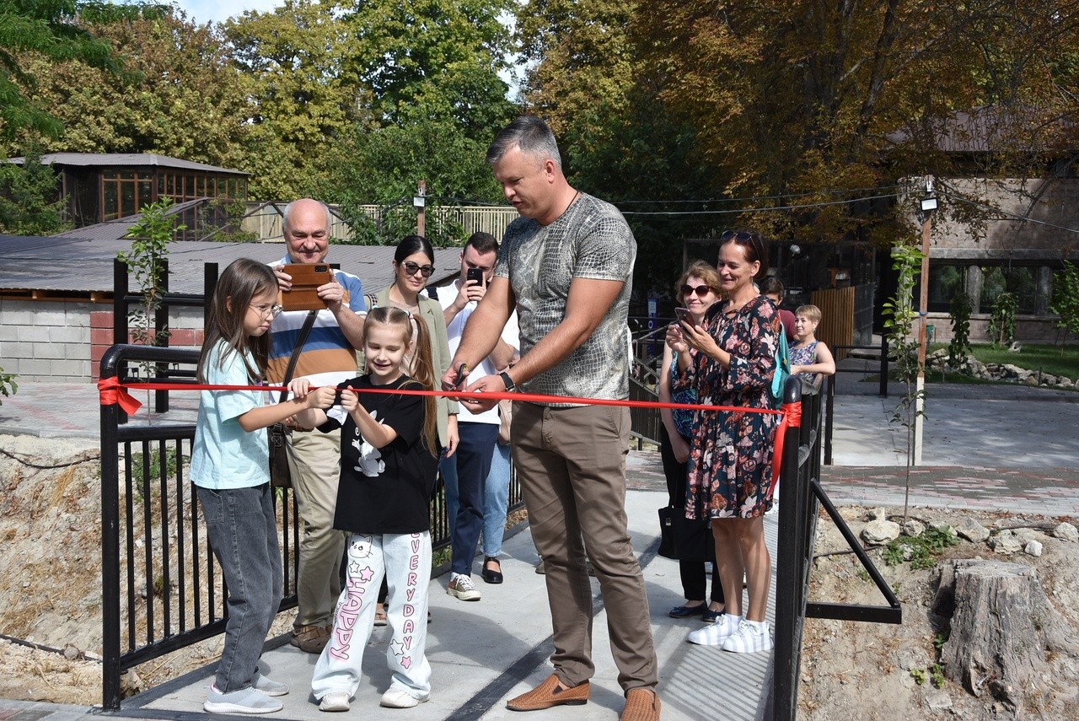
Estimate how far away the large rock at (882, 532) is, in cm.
882.8
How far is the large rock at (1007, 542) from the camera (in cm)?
857.8
